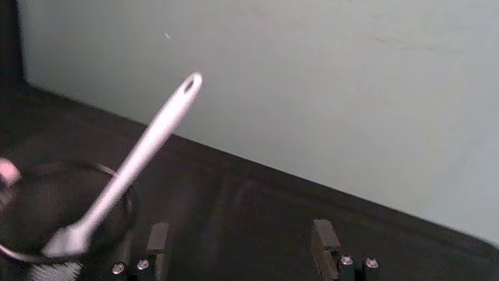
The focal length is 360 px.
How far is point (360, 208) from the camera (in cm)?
41.4
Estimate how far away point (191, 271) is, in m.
0.32
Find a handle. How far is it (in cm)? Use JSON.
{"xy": [178, 104], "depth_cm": 23.7}
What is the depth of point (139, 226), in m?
0.35
